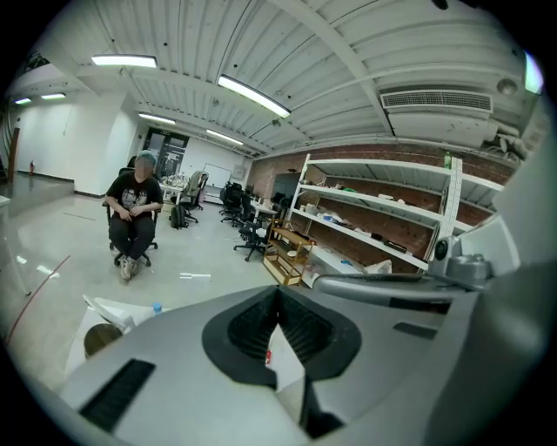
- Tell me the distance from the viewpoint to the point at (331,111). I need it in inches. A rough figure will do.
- 69 inches
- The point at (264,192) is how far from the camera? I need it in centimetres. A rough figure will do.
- 436 centimetres
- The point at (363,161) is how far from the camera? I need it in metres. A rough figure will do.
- 1.28 metres
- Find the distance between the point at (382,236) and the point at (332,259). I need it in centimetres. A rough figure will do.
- 79 centimetres
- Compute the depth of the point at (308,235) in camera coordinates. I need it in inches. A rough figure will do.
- 100 inches
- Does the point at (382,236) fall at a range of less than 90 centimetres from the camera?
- no
